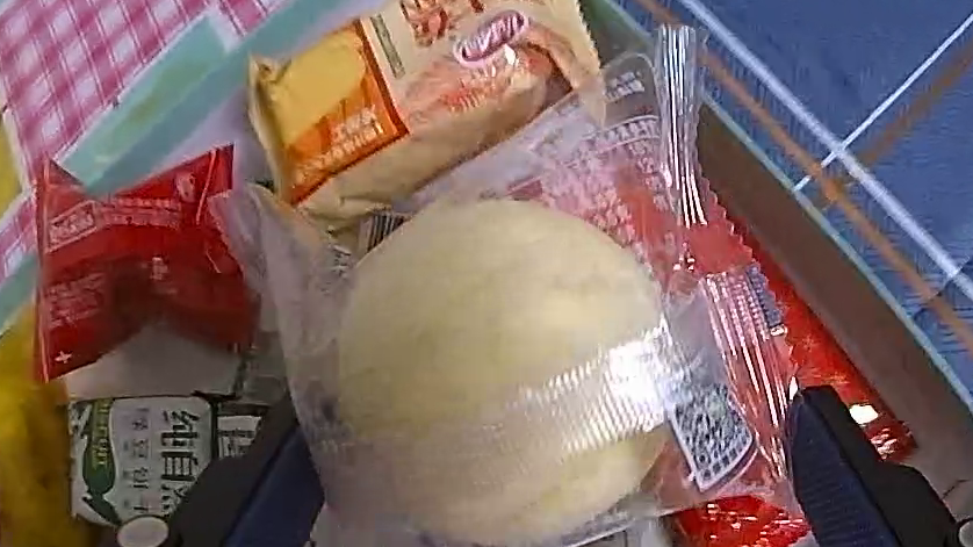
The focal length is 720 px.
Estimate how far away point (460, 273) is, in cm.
10.5
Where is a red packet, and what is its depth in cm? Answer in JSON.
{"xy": [132, 258], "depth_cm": 17.8}
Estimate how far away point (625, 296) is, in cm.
10.6
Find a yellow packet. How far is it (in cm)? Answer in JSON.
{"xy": [410, 90], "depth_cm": 16.5}
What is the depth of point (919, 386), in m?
0.146
